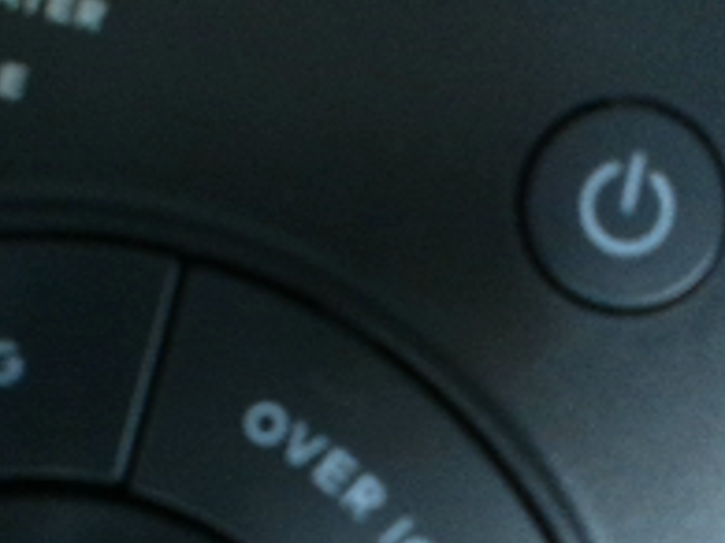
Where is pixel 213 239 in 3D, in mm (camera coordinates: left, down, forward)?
(8, -2, 62)

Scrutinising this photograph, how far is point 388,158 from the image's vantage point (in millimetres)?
64

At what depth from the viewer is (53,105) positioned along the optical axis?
6.2 cm

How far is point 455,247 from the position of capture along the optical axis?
0.213 feet

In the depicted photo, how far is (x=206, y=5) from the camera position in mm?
63

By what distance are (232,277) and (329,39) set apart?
15 mm

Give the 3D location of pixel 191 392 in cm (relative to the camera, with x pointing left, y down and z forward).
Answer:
(0.9, 0.7, 6.2)

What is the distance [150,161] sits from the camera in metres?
0.062

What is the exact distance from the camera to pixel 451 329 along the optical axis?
6.5 cm

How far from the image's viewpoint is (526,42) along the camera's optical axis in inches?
2.59

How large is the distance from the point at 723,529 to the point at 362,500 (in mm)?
21

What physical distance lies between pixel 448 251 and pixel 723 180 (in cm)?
1.7

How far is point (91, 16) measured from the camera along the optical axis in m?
0.062

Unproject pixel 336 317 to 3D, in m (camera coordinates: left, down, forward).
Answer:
(0.001, 0.003, 0.063)

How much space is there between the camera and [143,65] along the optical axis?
0.062 meters

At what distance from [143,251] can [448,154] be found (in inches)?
0.71
